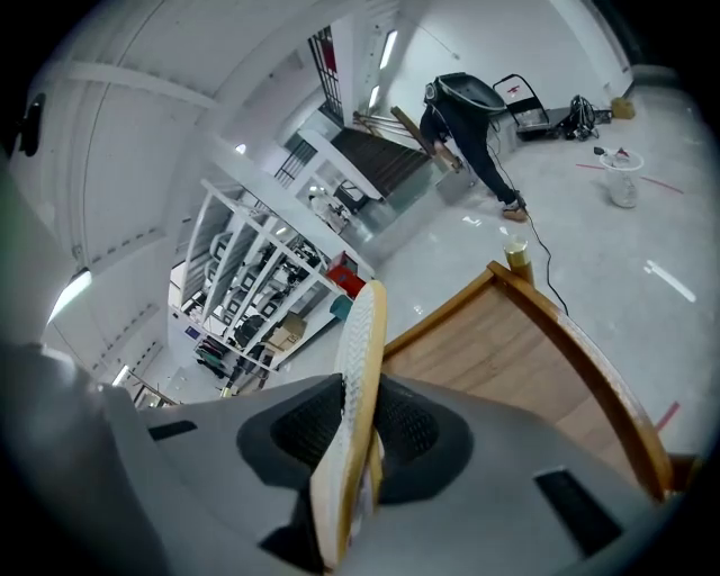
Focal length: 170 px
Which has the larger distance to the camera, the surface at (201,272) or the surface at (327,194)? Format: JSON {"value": "surface at (327,194)"}
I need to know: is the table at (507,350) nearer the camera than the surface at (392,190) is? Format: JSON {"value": true}
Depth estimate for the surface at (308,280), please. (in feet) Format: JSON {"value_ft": 5.4}
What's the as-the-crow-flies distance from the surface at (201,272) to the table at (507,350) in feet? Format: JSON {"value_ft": 9.6}
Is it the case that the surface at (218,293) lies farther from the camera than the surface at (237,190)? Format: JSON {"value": true}
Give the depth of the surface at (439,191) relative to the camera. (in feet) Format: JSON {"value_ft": 5.4}
